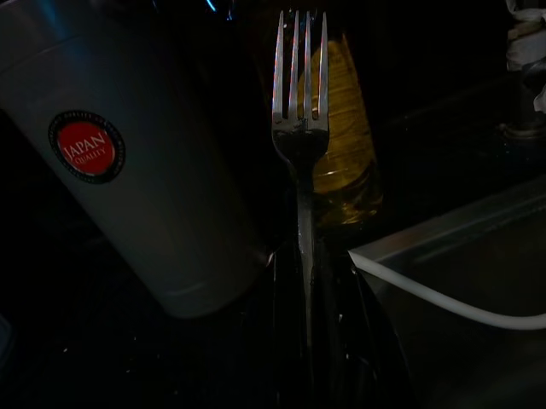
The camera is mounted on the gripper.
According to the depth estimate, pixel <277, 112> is 12cm from the camera.
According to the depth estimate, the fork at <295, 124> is 12cm from the camera.
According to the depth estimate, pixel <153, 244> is 24cm from the camera.
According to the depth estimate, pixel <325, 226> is 33cm from the camera.
